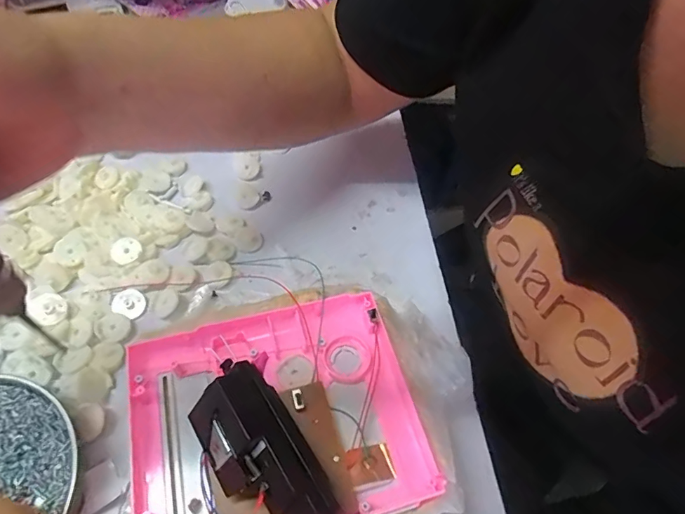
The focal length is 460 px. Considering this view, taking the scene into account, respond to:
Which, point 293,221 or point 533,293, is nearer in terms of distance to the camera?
point 533,293

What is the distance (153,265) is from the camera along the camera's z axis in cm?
36.6

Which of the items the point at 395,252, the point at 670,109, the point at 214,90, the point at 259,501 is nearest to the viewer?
the point at 670,109

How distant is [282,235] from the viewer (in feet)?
1.296

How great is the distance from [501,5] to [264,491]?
282 millimetres

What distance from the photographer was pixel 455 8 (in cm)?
26.2

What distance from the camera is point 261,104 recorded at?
0.282 m

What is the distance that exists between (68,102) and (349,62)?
0.655 ft

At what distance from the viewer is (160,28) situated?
22.9 cm

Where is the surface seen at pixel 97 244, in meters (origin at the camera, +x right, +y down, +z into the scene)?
(-0.196, -0.010, 0.370)

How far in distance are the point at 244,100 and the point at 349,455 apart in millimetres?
216

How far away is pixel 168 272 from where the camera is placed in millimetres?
364

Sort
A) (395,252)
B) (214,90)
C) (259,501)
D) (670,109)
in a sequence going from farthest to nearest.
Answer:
(395,252), (214,90), (259,501), (670,109)

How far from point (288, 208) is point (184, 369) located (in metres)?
0.177

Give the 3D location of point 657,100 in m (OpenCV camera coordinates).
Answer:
(0.136, -0.067, 0.199)

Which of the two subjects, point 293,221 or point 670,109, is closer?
point 670,109

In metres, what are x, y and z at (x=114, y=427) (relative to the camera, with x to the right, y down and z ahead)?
(-0.150, 0.112, 0.303)

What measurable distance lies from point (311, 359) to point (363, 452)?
0.067 meters

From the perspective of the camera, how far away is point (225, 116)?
0.868 ft

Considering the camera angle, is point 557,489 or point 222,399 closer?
point 222,399

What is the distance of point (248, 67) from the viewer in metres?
0.269

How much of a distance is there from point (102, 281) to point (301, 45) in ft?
0.754

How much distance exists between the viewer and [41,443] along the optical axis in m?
0.280
